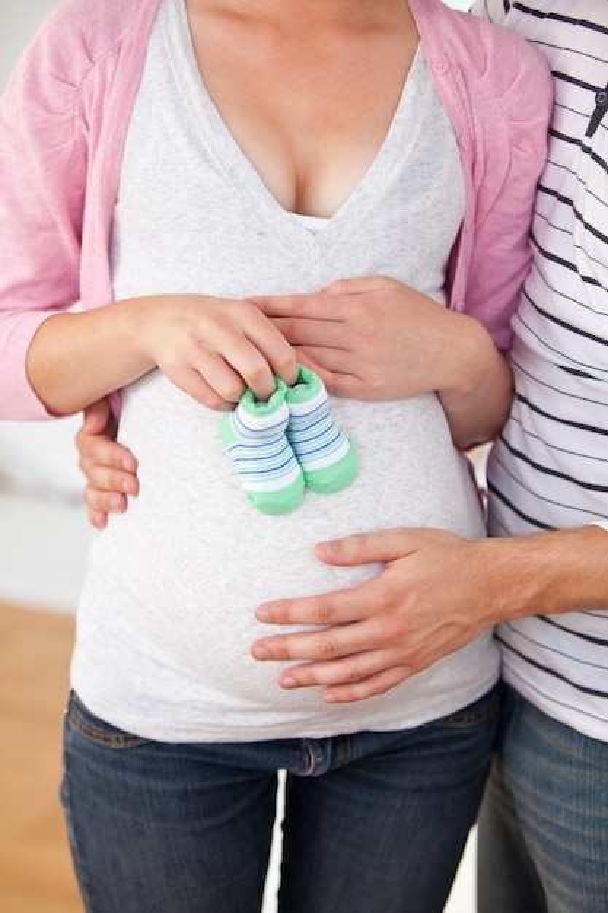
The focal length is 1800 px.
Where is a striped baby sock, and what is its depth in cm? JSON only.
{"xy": [264, 452], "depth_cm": 124.8}
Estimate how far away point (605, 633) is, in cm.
136.9
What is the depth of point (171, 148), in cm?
132.5
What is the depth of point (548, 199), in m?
1.392
